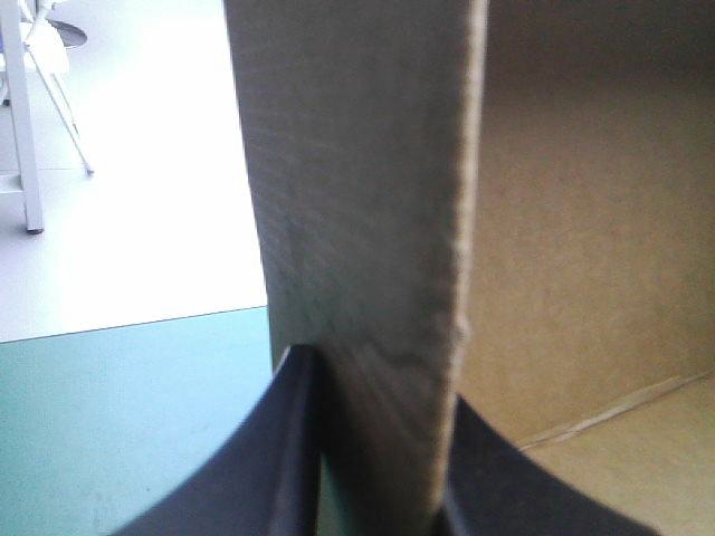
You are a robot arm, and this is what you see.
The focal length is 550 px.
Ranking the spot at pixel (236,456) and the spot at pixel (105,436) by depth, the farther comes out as the spot at pixel (105,436).
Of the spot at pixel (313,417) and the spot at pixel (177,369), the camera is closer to the spot at pixel (313,417).
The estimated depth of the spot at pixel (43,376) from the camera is 501 millimetres.
